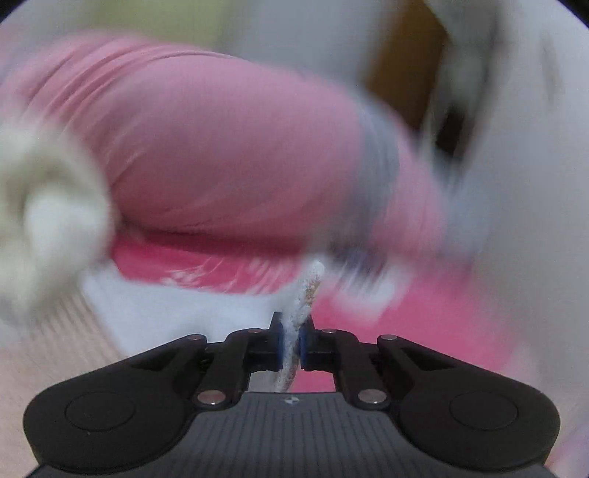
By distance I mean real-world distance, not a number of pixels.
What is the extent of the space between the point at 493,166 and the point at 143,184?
1636 mm

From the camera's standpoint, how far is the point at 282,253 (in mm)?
455

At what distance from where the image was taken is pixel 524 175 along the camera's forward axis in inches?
39.25

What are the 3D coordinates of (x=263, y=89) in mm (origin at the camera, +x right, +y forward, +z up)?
(-37, 294, 196)

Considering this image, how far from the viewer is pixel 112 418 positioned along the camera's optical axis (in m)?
0.041

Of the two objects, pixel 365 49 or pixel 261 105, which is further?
pixel 365 49

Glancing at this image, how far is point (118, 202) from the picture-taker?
0.290 metres

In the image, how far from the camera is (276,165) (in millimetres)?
322

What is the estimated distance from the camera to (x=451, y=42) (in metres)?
1.539

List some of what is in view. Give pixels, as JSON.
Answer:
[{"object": "coat", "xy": [307, 291]}]

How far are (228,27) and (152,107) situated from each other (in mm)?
1642

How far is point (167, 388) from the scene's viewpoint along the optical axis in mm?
58

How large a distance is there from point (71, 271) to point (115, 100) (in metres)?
0.184

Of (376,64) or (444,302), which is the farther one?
(376,64)

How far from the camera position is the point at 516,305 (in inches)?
36.86

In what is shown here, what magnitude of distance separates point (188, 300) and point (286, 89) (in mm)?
284

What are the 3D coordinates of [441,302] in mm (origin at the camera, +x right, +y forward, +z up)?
(321, 536, -108)

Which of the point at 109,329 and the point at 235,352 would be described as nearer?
the point at 235,352
